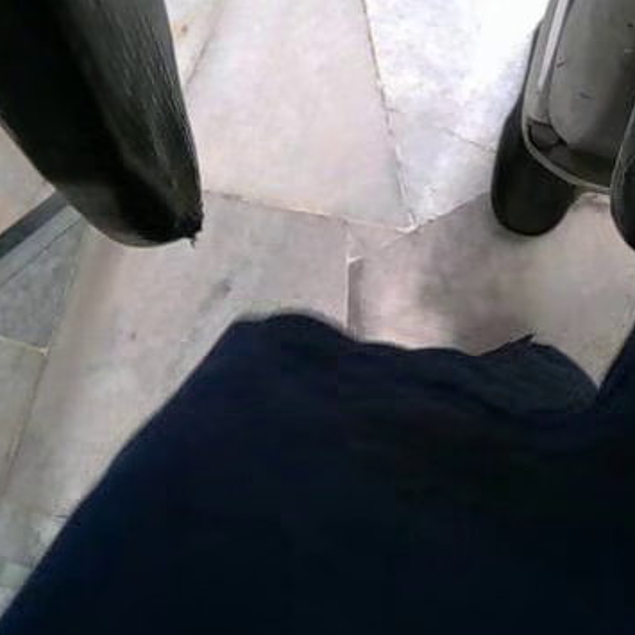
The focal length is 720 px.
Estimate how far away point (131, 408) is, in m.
0.620
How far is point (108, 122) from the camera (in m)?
0.069
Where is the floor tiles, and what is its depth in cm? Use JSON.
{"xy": [306, 72], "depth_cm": 60.8}
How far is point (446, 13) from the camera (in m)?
0.601
